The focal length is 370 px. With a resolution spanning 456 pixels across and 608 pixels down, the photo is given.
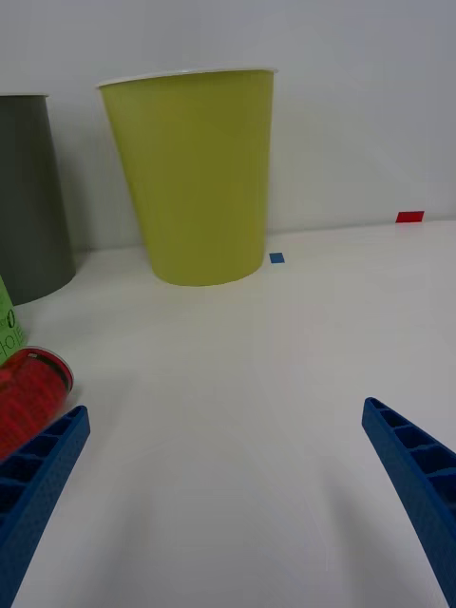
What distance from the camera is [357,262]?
496 millimetres

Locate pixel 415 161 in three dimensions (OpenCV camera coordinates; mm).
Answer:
(295, -225, 577)

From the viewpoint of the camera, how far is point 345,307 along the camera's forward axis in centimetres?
39.6

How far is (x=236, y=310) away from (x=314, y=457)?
201 millimetres

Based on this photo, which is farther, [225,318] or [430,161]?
[430,161]

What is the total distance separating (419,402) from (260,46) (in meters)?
0.477

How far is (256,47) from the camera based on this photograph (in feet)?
1.602

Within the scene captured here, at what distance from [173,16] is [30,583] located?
578mm

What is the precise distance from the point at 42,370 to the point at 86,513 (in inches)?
4.07

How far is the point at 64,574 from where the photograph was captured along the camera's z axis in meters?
0.187

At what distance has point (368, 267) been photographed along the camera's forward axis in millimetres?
481

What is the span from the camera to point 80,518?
0.695 feet

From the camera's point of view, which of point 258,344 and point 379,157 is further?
point 379,157

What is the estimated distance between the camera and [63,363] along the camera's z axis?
28.1cm

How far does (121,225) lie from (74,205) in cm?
7.6

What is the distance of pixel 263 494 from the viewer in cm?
21.7

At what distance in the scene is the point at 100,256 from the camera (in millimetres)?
591

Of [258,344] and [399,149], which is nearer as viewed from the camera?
[258,344]

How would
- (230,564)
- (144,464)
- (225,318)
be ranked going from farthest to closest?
(225,318), (144,464), (230,564)

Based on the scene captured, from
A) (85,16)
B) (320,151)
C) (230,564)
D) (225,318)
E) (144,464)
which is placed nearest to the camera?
(230,564)

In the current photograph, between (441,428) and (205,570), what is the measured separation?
0.570ft

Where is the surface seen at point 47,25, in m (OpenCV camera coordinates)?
(-0.223, -0.350, 0.462)

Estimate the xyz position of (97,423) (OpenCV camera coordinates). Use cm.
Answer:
(-9.6, 8.8, 27.6)
